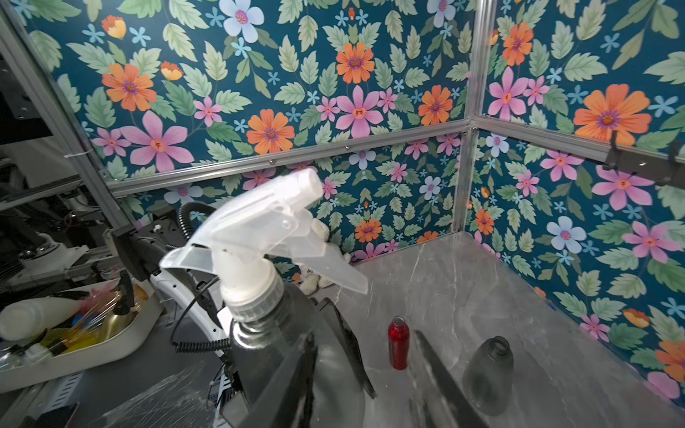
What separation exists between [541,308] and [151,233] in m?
0.899

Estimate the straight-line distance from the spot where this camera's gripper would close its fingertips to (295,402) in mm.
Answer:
30

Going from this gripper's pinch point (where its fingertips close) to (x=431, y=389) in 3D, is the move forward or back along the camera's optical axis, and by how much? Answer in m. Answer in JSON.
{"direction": "back", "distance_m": 0.028}

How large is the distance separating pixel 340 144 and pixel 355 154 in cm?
8.1

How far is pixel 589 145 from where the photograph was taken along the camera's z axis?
0.490 meters

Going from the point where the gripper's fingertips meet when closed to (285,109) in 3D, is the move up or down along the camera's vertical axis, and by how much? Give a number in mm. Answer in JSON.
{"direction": "up", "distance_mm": 293}

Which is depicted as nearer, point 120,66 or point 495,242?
point 120,66

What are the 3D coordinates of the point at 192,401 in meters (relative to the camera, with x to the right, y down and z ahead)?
(-0.357, 0.396, 0.530)

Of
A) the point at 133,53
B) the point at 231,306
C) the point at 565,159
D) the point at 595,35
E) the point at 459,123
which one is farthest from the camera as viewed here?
the point at 459,123

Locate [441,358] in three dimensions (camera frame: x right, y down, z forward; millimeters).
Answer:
(206, 327, 561)

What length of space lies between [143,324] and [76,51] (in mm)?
606

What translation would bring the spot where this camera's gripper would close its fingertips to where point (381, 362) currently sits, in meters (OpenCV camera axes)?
(0.065, 0.287, 0.470)

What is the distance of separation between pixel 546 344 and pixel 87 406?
1055 millimetres

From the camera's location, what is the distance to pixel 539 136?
1.906ft

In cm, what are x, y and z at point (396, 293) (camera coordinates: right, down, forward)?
(13.0, 23.9, 73.1)

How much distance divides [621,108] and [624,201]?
0.555ft

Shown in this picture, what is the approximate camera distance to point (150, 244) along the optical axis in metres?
0.389

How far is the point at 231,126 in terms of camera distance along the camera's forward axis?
0.603m

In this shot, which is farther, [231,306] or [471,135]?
[471,135]

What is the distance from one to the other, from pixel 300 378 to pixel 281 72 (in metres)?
0.652

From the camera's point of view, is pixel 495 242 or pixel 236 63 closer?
pixel 236 63

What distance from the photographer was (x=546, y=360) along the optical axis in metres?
0.538

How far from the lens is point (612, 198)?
1.615ft

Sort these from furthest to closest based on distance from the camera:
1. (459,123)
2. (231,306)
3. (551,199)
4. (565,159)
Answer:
(459,123) > (551,199) > (565,159) > (231,306)

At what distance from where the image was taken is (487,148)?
77.2cm

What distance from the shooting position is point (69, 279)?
89.1 centimetres

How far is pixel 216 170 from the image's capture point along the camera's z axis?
0.620 meters
